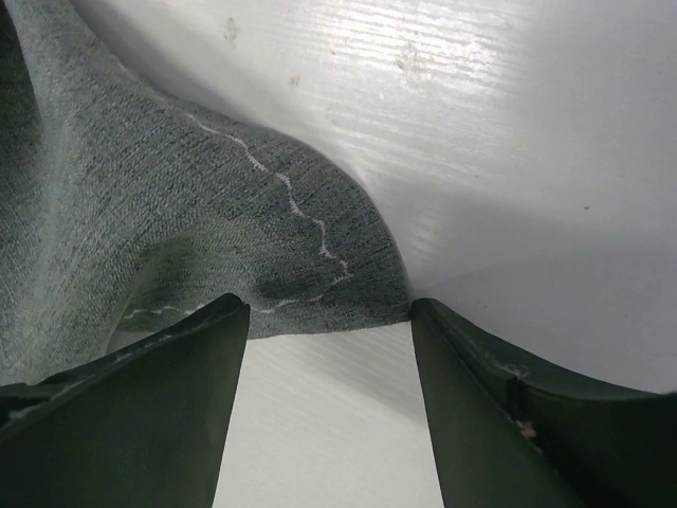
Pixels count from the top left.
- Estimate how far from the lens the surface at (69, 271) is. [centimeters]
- Roughly 13.2 cm
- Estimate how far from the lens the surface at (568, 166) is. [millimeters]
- Roughly 115 mm
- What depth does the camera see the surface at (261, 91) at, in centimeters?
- Roughly 14.4 cm
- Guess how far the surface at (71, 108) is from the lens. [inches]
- Roughly 4.9 in
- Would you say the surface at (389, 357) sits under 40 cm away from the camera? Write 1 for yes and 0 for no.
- 1
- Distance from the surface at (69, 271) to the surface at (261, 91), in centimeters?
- Roughly 8.6 cm
